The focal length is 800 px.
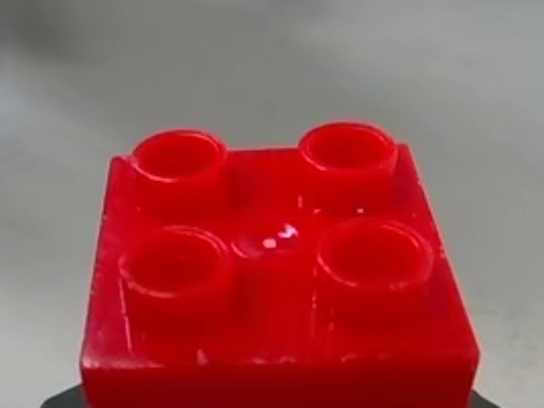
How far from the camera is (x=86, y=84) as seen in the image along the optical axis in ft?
0.697

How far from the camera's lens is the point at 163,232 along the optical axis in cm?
6.8

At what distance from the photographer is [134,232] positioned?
74mm

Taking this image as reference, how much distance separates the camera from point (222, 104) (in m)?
0.206

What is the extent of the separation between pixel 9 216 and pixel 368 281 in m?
0.125

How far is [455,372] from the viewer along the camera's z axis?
0.212 feet

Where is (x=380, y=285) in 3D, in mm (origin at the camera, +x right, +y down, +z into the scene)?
(9, 6, 64)

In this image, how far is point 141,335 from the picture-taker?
65mm

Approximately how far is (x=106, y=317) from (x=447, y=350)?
2.8 centimetres

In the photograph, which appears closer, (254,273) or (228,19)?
(254,273)

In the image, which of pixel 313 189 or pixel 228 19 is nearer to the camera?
pixel 313 189

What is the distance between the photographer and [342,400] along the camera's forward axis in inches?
2.57

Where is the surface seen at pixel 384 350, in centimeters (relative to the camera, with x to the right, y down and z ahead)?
(0.9, 1.2, 6.4)

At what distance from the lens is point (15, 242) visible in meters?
0.165

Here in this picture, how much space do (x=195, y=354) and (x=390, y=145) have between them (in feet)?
0.094

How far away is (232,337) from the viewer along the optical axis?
0.065m

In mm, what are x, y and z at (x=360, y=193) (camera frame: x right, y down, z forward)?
(8, -1, 76)

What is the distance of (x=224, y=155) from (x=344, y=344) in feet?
0.074

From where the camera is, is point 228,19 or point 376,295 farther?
point 228,19

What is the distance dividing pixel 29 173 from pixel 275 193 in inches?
4.66

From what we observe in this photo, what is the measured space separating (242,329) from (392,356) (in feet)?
0.040
